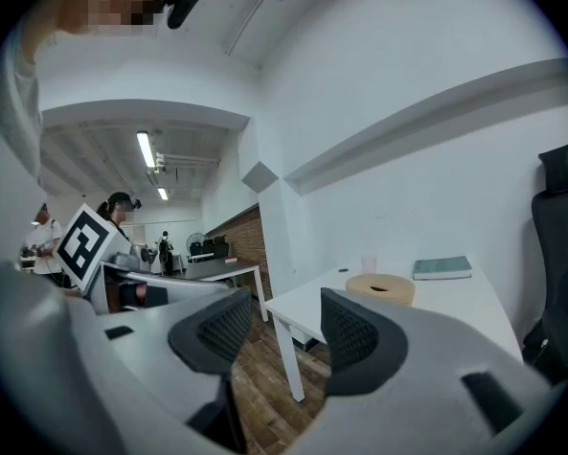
**Question:** Calculate the distance from pixel [201, 144] to pixel [188, 170]. I need it in metres. Digits only.
**Answer:** 1.43

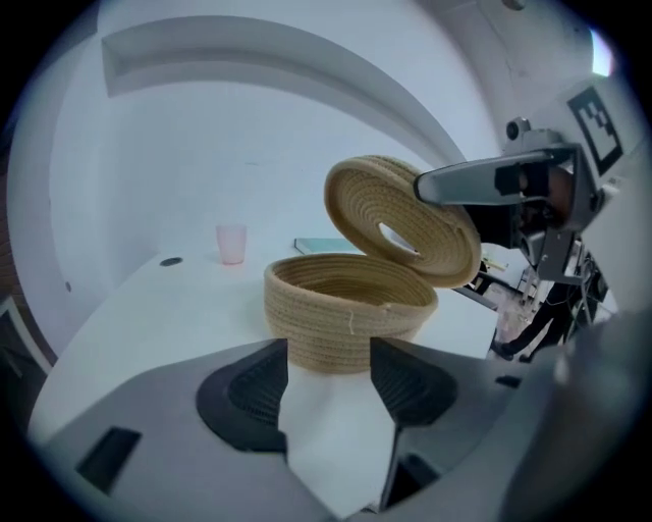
**Question:** Calculate the distance from pixel [243, 280] to pixel [279, 148]. I need it in metres. Digits only.
**Answer:** 0.45

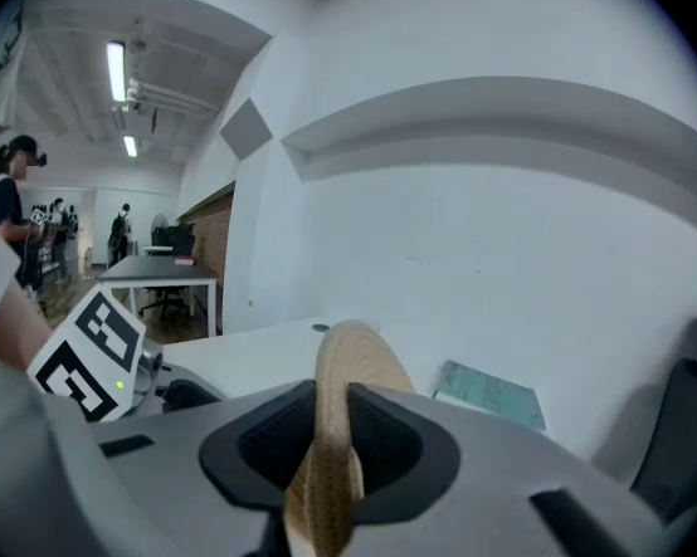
**Question:** Calculate the distance from pixel [347, 121] to pixel [325, 269]. I need it in metres. Digits only.
**Answer:** 0.56

